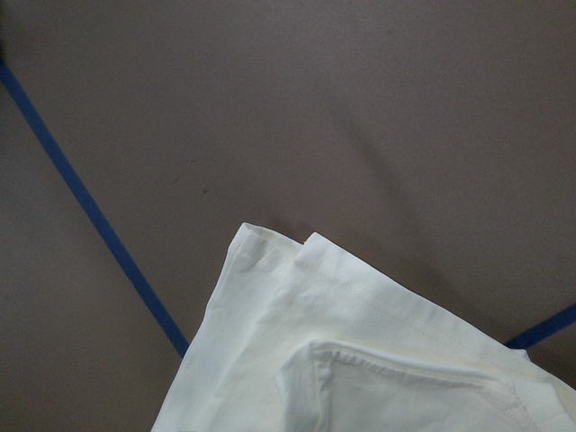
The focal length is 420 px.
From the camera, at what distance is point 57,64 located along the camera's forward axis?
279 millimetres

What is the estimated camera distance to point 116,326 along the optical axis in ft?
0.93

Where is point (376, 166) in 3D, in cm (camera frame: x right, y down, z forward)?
(5.4, -3.0, 25.6)

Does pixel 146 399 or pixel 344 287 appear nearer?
pixel 344 287

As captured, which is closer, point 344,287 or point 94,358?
point 344,287

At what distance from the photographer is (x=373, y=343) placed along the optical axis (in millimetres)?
254

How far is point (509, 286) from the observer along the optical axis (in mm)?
249

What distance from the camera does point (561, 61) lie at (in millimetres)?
239

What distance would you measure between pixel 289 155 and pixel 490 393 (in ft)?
0.60

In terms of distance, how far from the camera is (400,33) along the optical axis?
0.25 meters

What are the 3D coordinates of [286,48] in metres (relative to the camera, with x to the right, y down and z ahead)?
(-0.002, -0.104, 0.259)

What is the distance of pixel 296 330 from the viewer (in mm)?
263

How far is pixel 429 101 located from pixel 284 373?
7.49 inches

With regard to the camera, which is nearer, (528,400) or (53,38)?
(528,400)

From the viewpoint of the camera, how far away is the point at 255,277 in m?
0.27

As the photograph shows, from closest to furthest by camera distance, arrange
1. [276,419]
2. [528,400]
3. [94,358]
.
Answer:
[528,400]
[276,419]
[94,358]

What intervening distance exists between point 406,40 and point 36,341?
12.48 inches

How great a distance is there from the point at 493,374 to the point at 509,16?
0.682 feet

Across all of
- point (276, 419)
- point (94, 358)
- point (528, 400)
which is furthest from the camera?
point (94, 358)

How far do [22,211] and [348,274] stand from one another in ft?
0.74

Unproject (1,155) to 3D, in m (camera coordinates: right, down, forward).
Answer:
(-0.199, -0.041, 0.287)

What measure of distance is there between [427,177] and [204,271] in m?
0.15

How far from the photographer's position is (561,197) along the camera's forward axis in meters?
0.24
